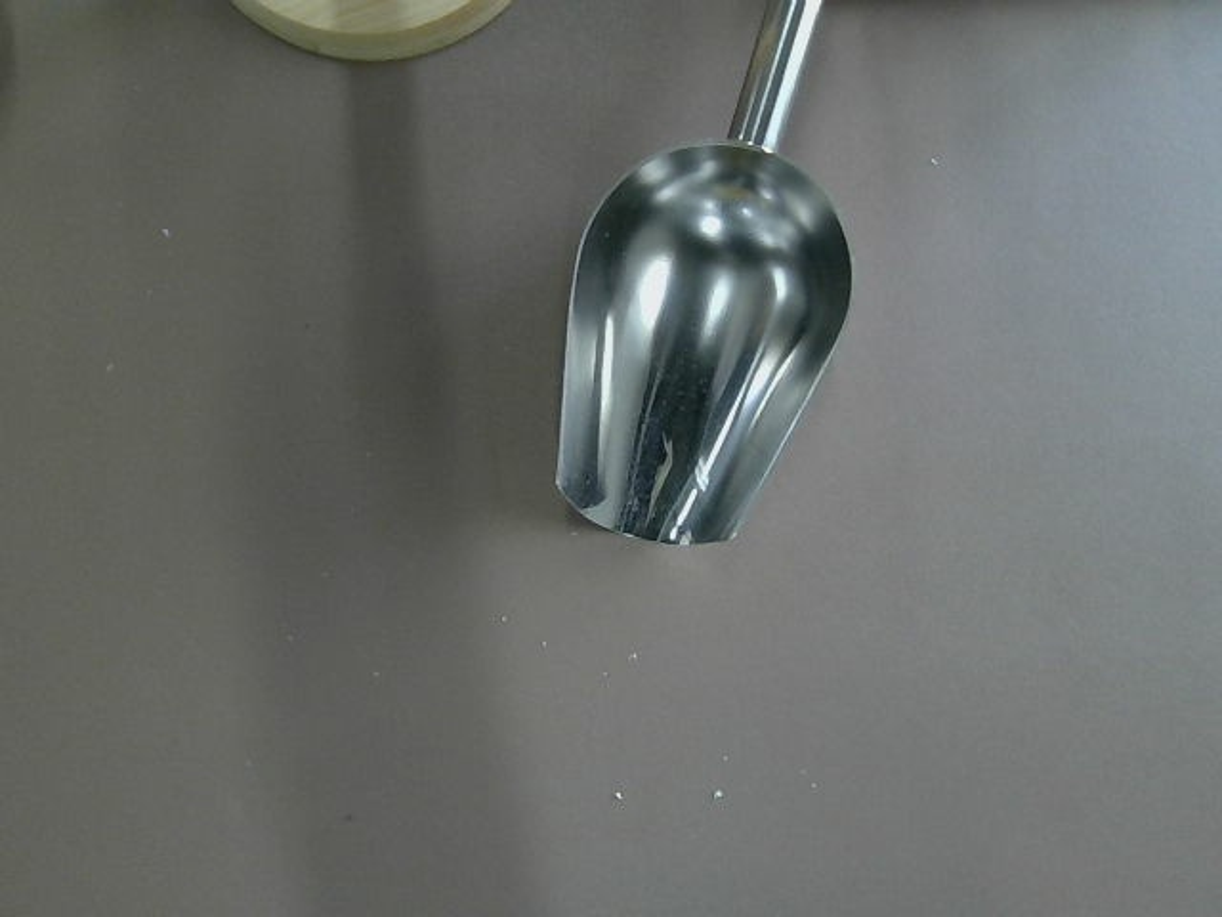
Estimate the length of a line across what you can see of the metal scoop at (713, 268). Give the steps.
Physical size: about 9.7 cm
Endpoints: (576, 253), (849, 284)
Apparent size = sqrt((849 - 576)^2 + (284 - 253)^2) = 275 px
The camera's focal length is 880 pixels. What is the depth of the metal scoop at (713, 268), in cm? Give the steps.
Depth = focal length * physical size / apparent size = 880 * 9.7 / 275 = 31.0 cm
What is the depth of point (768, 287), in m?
0.323
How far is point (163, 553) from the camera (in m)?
0.346
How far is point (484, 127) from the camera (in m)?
0.347
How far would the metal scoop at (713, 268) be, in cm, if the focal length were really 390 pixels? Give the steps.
Depth = focal length * physical size / apparent size = 390 * 9.7 / 275 = 13.8 cm
